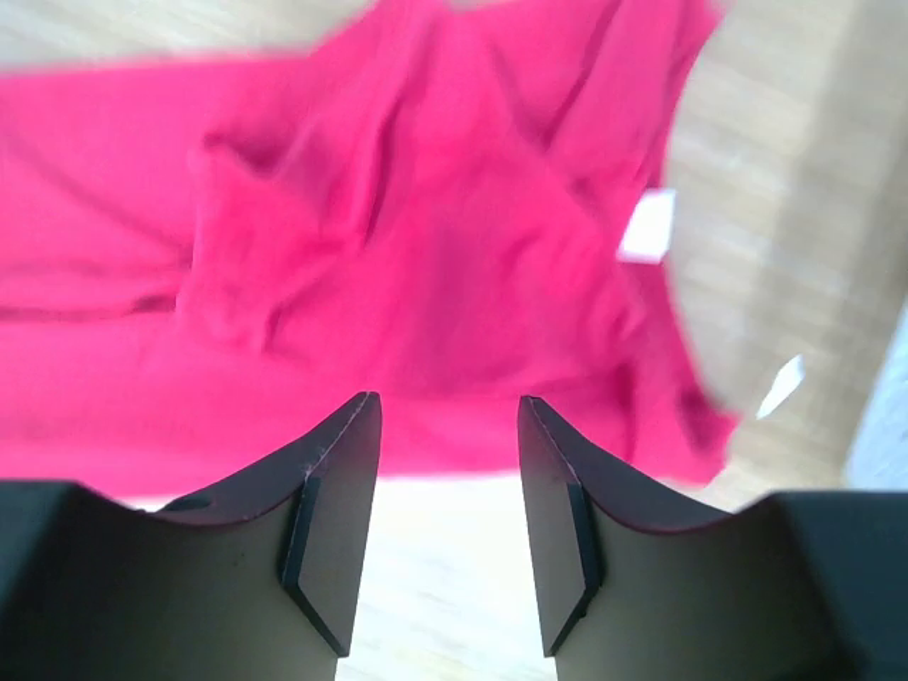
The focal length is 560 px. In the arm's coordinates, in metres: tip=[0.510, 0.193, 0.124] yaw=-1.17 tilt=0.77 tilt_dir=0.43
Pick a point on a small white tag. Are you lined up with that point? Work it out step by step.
Small white tag: pixel (647, 234)
Where the gripper would land if lowered vertically: (455, 357)
Offset right in the picture: about 0.085 m
Offset up in the picture: about 0.055 m
Picture right, in the arm's axes = (cos(yaw), sin(yaw)) = (cos(-1.17), sin(-1.17)) = (0.390, -0.921)
Picture up, in the arm's axes = (-sin(yaw), cos(yaw)) = (0.921, 0.390)
Move = offset right * picture right + offset up * picture up = 0.085 * (0.390, -0.921) + 0.055 * (0.921, 0.390) = (0.084, -0.057) m
Target = tip + move = (0.510, 0.193) + (0.084, -0.057) = (0.594, 0.136) m
Distance to move = sqrt(0.084^2 + (-0.057)^2) = 0.102 m
Lined up (within 0.02 m)? 0.102 >= 0.02, so no
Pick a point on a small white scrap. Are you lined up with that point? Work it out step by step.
Small white scrap: pixel (789, 376)
Where the gripper would land if lowered vertically: (455, 357)
Offset right in the picture: about 0.154 m
Offset up in the picture: about -0.009 m
Picture right, in the arm's axes = (cos(yaw), sin(yaw)) = (cos(-1.17), sin(-1.17)) = (0.390, -0.921)
Picture up, in the arm's axes = (-sin(yaw), cos(yaw)) = (0.921, 0.390)
Move = offset right * picture right + offset up * picture up = 0.154 * (0.390, -0.921) + (-0.009) * (0.921, 0.390) = (0.052, -0.145) m
Target = tip + move = (0.510, 0.193) + (0.052, -0.145) = (0.562, 0.048) m
Distance to move = sqrt(0.052^2 + (-0.145)^2) = 0.154 m
Lined up (within 0.02 m)? 0.154 >= 0.02, so no
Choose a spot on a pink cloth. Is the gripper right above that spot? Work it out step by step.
Pink cloth: pixel (247, 241)
Where the gripper would land if lowered vertically: (455, 357)
Offset right in the picture: about -0.092 m
Offset up in the picture: about 0.051 m
Picture right, in the arm's axes = (cos(yaw), sin(yaw)) = (cos(-1.17), sin(-1.17)) = (0.390, -0.921)
Picture up, in the arm's axes = (-sin(yaw), cos(yaw)) = (0.921, 0.390)
Move = offset right * picture right + offset up * picture up = -0.092 * (0.390, -0.921) + 0.051 * (0.921, 0.390) = (0.011, 0.105) m
Target = tip + move = (0.510, 0.193) + (0.011, 0.105) = (0.521, 0.298) m
Distance to move = sqrt(0.011^2 + 0.105^2) = 0.106 m
Lined up (within 0.02 m)? 0.106 >= 0.02, so no
